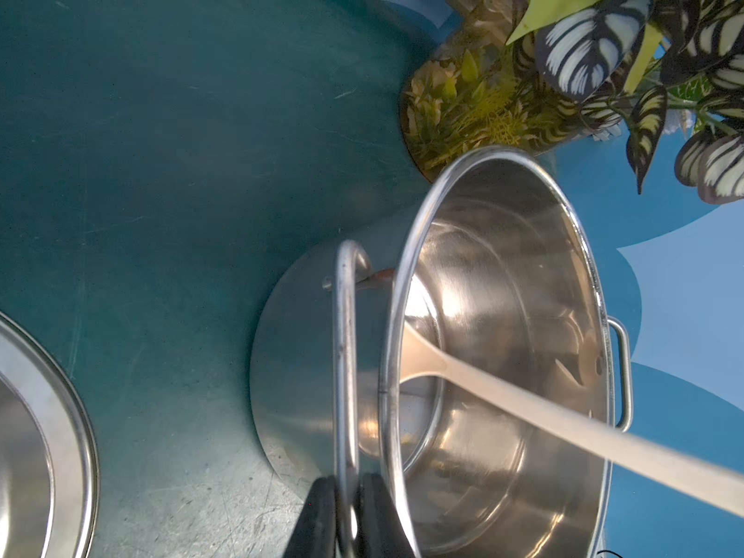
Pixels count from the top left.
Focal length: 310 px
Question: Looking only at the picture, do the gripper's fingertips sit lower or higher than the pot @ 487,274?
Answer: Lower

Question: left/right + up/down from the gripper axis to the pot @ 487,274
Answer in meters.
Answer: 0.130 m to the right, then 0.032 m down

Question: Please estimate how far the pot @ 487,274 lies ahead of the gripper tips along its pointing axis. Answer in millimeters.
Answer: About 211 mm

